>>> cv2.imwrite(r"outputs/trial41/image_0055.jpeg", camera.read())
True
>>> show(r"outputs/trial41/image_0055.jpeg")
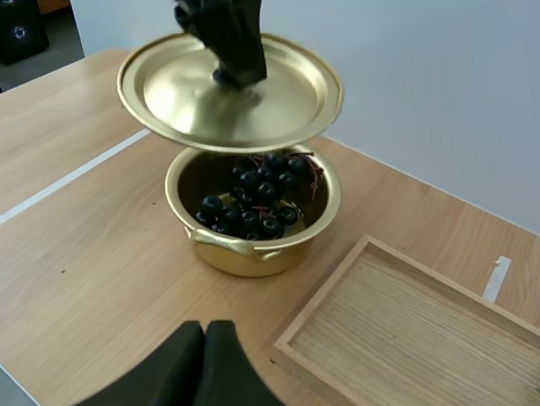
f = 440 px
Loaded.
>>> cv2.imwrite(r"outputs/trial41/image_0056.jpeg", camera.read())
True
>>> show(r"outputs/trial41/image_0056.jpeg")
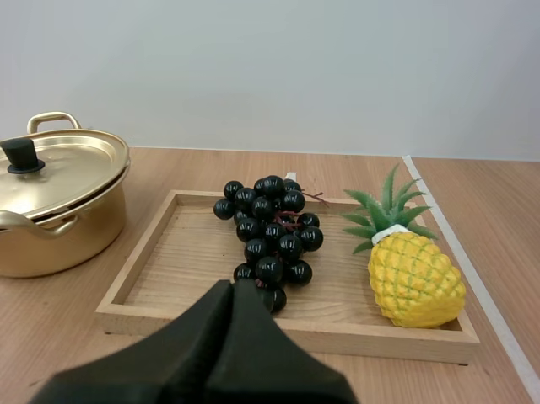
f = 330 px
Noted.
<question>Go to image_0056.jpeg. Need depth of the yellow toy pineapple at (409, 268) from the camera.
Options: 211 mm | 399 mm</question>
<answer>211 mm</answer>
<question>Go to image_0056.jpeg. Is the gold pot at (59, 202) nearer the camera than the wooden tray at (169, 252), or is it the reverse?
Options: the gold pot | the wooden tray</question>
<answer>the gold pot</answer>
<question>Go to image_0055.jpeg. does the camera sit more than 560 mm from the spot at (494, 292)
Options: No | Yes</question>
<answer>No</answer>
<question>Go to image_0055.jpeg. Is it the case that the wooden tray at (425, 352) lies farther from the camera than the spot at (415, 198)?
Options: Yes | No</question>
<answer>No</answer>
